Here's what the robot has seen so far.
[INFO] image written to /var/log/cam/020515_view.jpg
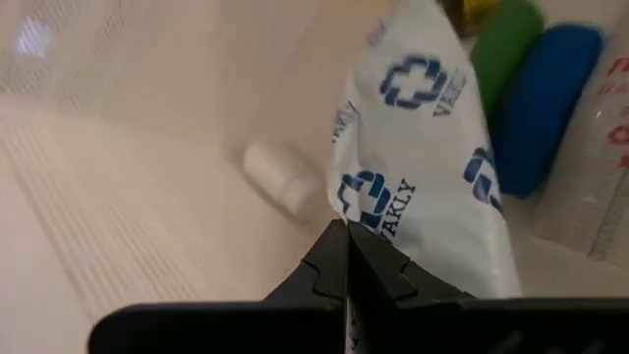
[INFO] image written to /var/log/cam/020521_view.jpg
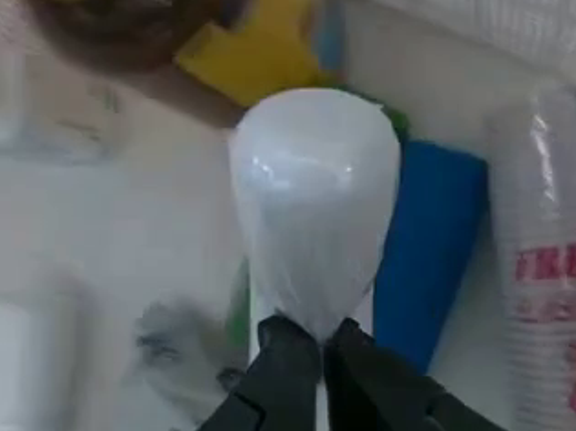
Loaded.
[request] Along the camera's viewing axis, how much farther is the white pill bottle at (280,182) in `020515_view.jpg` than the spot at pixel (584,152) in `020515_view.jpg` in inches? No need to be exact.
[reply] 4
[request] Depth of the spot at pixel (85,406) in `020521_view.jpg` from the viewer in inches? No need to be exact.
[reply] 11
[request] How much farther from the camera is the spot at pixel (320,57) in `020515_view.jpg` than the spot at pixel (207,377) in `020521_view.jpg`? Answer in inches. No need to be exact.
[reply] 2
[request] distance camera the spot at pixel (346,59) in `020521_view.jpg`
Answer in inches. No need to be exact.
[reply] 9
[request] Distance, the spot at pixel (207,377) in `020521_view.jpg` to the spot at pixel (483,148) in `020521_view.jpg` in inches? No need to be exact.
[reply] 6
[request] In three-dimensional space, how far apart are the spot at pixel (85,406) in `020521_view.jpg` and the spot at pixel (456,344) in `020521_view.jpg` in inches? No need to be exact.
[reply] 7
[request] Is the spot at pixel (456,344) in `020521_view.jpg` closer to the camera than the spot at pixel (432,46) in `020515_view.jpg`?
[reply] No.
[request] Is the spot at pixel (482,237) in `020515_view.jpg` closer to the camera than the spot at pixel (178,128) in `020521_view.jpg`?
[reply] Yes.
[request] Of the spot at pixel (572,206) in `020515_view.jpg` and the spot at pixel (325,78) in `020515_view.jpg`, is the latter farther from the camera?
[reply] Yes.
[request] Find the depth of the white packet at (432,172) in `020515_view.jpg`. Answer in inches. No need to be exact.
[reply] 4
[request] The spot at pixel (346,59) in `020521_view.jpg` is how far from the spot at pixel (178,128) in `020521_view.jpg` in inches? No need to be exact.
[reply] 3
